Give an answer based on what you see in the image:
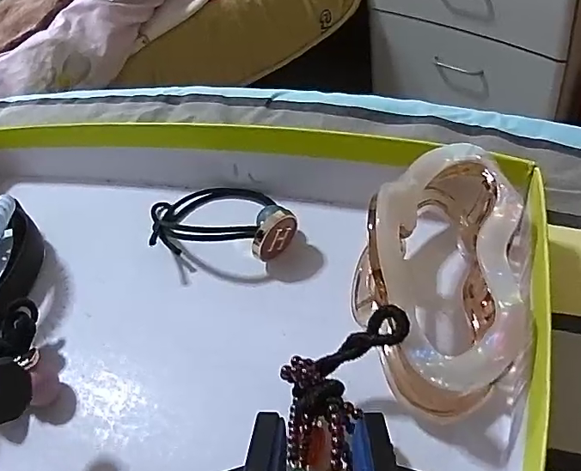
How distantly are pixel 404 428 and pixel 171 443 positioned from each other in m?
0.07

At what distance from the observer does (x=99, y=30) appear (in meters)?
0.61

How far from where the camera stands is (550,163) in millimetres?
222

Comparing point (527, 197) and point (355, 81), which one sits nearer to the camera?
point (527, 197)

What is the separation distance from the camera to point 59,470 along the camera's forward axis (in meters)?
0.15

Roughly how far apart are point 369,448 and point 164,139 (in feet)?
0.54

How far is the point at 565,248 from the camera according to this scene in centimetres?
18.7

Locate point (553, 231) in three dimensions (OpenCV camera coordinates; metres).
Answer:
(0.104, -0.004, 0.193)

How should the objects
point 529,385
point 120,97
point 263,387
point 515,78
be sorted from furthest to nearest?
point 515,78
point 120,97
point 263,387
point 529,385

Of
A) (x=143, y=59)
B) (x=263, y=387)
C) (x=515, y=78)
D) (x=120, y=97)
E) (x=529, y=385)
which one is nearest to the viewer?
(x=529, y=385)

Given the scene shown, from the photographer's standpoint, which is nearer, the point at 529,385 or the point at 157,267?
the point at 529,385

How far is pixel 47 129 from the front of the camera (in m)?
0.24

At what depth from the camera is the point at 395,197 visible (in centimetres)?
15.7

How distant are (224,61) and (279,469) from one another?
78.6 cm

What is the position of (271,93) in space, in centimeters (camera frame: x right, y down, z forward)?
(-1.1, -7.8, 28.5)

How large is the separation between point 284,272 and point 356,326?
36 millimetres

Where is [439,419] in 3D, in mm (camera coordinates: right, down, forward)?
(42, 51, 139)

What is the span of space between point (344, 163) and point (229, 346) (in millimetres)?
82

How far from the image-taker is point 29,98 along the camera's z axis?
1.118ft

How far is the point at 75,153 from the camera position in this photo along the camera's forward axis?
24.2cm

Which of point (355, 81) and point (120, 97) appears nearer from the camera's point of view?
point (120, 97)

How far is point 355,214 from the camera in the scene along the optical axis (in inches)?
8.24

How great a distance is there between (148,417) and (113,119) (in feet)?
0.63
